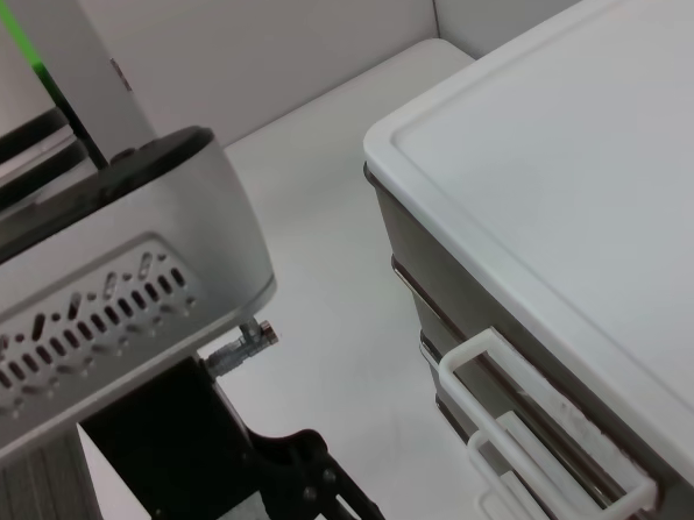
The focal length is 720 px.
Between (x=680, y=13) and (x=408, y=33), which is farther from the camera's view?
(x=408, y=33)

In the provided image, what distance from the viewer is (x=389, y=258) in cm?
69.6

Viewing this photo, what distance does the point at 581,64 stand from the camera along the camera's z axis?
14.99 inches

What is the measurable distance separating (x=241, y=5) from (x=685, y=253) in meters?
0.612

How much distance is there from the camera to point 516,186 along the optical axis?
0.340 metres

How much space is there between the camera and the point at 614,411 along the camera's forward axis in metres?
0.264

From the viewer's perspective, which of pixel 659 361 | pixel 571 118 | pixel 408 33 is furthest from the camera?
pixel 408 33

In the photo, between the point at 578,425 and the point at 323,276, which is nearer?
the point at 578,425

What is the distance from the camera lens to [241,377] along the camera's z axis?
2.119 feet

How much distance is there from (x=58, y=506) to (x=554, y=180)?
146.0 centimetres

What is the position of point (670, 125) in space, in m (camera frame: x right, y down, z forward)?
(0.151, -0.063, 0.347)

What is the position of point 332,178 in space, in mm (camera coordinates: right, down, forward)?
(-16, -89, 788)

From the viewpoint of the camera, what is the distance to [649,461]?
10.60 inches

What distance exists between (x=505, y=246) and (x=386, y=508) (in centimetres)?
29.9

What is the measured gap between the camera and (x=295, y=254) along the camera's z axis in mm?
725

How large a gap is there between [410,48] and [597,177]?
0.631 m

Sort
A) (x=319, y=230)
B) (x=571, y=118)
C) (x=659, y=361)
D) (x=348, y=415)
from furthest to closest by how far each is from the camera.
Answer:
(x=319, y=230)
(x=348, y=415)
(x=571, y=118)
(x=659, y=361)

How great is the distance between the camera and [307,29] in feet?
2.773

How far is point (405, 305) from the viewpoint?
2.149ft

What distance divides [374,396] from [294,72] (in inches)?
17.55

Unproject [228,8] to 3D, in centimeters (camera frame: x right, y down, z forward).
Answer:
(-12.8, -27.2, 78.1)

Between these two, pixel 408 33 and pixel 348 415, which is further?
pixel 408 33

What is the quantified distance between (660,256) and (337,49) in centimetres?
65.3
